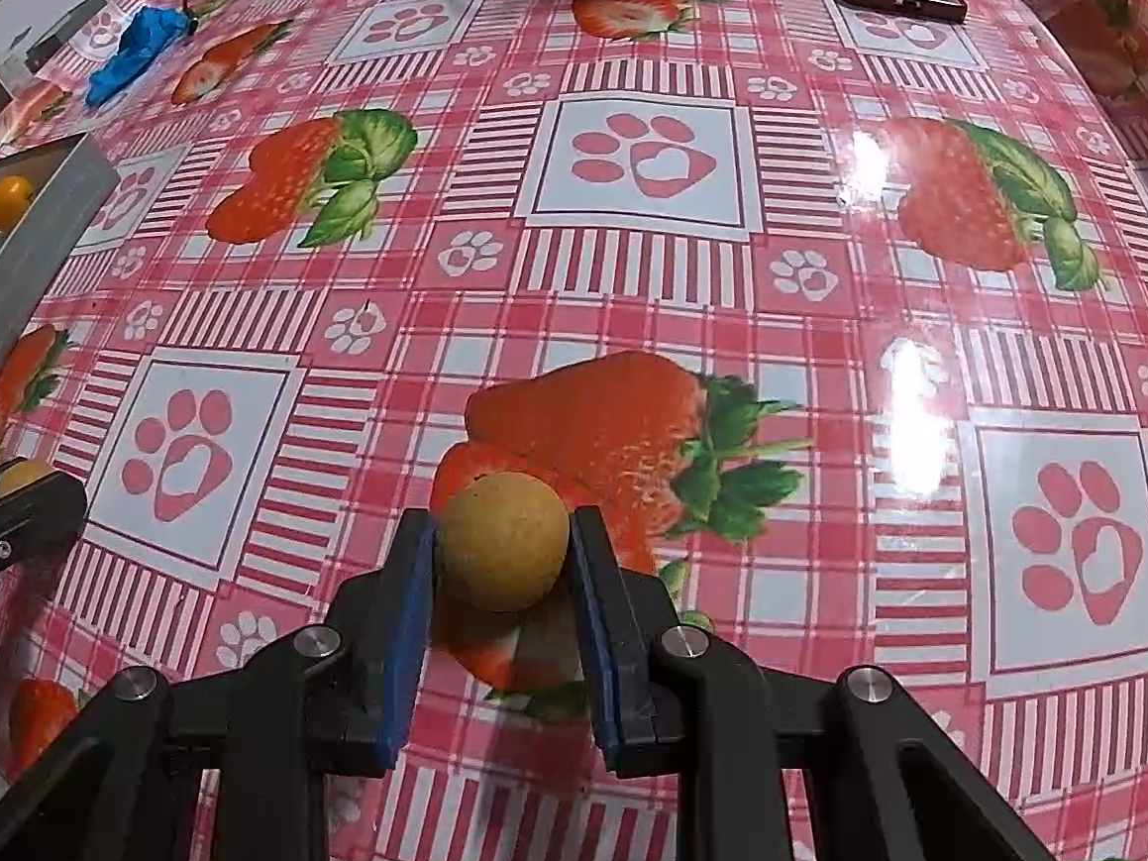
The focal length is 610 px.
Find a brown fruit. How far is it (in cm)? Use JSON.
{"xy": [503, 529], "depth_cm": 10.4}
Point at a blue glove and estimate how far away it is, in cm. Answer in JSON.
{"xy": [151, 28], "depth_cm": 35.8}
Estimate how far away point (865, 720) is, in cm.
5.5
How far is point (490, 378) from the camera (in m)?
0.16
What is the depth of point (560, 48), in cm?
23.9
